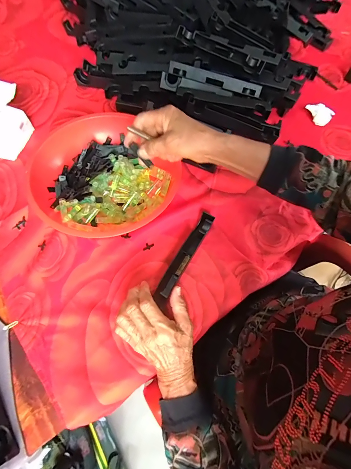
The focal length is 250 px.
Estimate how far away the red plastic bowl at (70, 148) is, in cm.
44.9
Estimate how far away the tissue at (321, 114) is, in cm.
58.7
